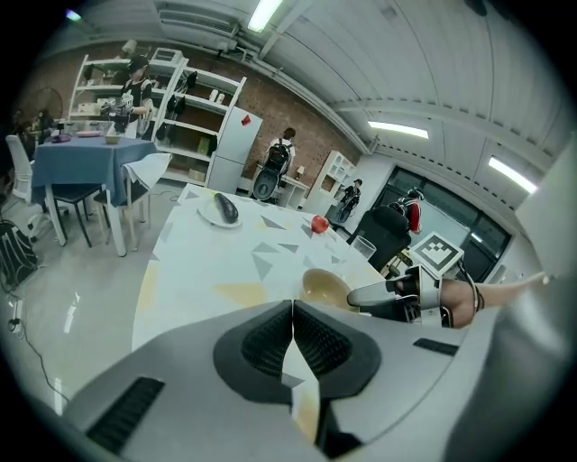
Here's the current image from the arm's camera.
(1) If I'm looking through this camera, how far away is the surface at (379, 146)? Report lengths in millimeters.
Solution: roughly 3123 millimeters
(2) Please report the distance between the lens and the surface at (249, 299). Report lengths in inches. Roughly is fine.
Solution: roughly 8 inches
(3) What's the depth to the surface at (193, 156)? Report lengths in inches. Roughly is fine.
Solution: roughly 67 inches
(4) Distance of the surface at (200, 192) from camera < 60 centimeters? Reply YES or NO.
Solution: YES
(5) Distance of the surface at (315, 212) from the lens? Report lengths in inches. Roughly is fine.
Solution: roughly 135 inches
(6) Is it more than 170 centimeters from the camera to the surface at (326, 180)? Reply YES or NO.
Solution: YES
